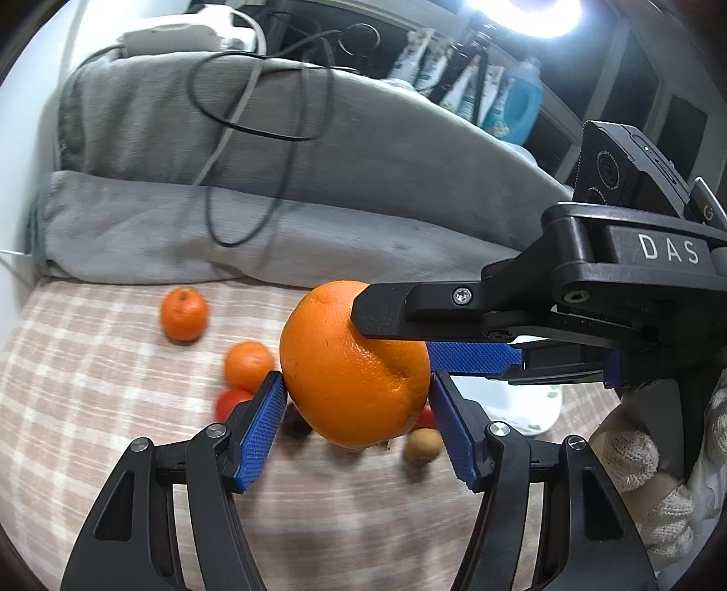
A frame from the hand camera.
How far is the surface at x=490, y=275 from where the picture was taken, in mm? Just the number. 73
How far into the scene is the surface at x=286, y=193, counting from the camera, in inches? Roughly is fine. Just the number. 10
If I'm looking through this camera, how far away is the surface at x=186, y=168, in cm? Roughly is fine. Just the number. 21
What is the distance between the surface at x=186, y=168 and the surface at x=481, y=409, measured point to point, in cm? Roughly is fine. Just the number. 29
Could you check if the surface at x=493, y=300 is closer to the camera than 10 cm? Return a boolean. true
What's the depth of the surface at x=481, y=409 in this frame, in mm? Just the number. 86
